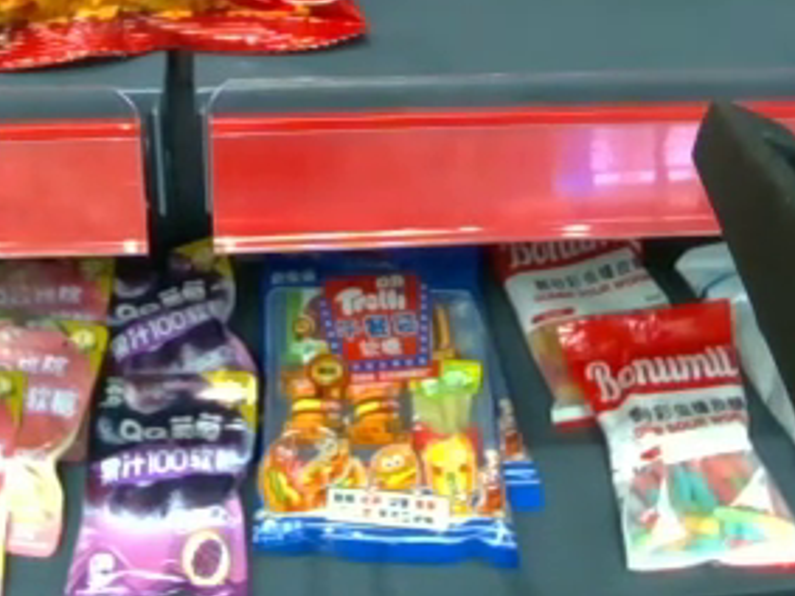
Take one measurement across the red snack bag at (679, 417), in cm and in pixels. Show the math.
Actual size ≈ 17.1 cm
Edges: (647, 310), (723, 563)
Apparent size = √((723 − 647)² + (563 − 310)²) = 264 px
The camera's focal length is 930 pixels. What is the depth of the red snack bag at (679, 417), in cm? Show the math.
Distance = focal length × actual size ÷ apparent size = 930 × 17.1 ÷ 264 = 60.2 cm
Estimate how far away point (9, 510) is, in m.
0.557
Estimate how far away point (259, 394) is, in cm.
64.6
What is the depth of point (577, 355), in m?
0.660
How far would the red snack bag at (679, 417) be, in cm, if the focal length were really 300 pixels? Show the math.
Distance = focal length × actual size ÷ apparent size = 300 × 17.1 ÷ 264 = 19.4 cm
